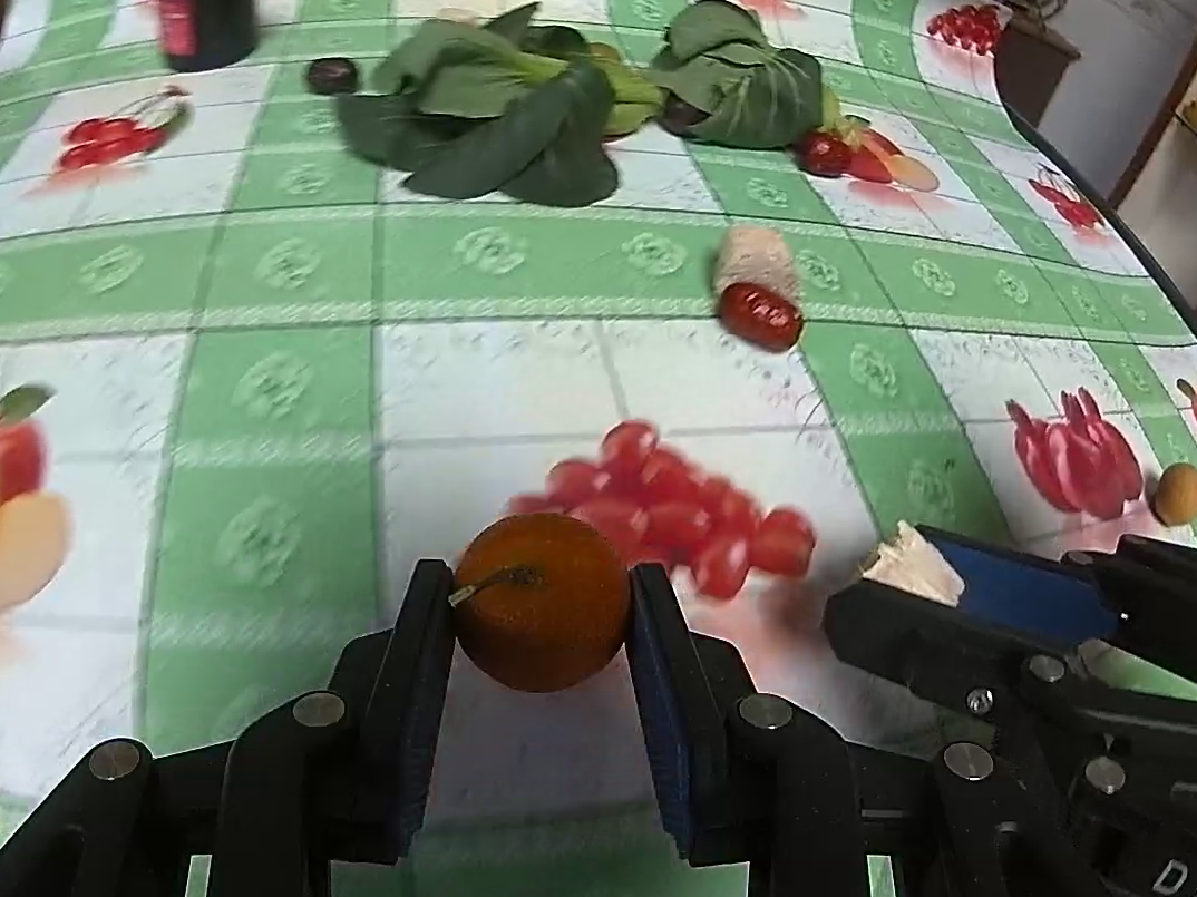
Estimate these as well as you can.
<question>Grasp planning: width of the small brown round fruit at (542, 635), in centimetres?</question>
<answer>2.8 centimetres</answer>
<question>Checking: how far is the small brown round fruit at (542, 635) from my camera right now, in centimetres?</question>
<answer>10.7 centimetres</answer>
